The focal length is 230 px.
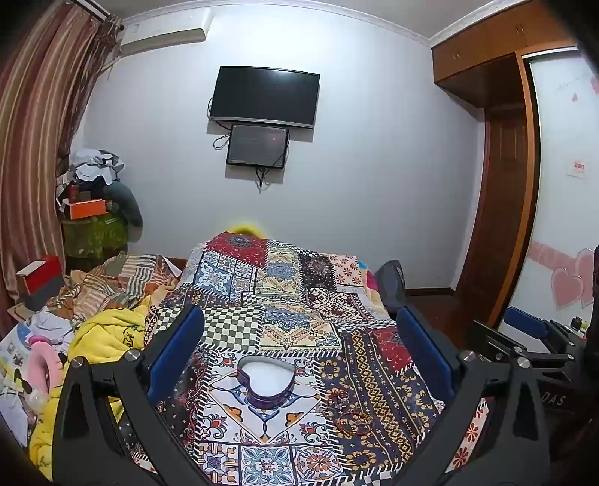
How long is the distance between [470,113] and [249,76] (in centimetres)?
210.6

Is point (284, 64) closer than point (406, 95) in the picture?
Yes

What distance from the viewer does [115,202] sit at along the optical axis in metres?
1.23

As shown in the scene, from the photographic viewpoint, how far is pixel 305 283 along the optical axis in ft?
2.84

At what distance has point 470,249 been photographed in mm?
1820

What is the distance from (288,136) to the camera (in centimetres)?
151.2

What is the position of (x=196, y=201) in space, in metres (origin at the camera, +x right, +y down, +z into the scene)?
(-0.765, -0.293, 1.558)

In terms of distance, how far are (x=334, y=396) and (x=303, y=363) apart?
0.316ft

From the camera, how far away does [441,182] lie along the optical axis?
173.5 centimetres

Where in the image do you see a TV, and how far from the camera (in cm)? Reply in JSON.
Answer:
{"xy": [264, 95], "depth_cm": 134.4}

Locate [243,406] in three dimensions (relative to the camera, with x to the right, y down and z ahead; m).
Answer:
(-0.089, 0.257, 0.279)

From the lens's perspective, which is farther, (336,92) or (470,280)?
(470,280)

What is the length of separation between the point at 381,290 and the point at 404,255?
1.563ft

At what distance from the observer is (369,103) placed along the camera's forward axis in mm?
1492

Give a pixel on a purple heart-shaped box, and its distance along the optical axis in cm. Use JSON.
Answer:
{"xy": [267, 381], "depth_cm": 32.8}

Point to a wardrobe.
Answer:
[516, 149]

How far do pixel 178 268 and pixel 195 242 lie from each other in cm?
66.6

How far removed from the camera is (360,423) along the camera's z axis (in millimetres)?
275

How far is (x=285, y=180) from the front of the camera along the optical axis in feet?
5.25

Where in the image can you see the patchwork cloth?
(284, 299)
